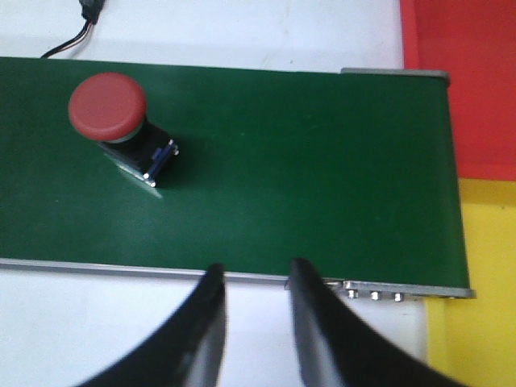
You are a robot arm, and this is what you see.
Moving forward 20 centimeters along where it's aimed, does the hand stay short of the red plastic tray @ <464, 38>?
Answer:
Yes.
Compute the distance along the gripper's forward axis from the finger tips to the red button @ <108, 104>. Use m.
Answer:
0.095 meters.
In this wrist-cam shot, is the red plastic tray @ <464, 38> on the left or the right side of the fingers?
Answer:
Right.
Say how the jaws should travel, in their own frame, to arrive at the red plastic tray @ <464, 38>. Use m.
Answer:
0.193 meters right / 0.069 meters up / 0.293 meters forward.
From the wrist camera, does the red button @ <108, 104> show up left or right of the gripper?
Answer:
Left.
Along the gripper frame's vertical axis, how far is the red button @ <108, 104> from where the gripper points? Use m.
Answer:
0.040 meters up.
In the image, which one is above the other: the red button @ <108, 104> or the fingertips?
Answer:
The red button @ <108, 104>.
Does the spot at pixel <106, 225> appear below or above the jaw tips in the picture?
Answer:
Above.
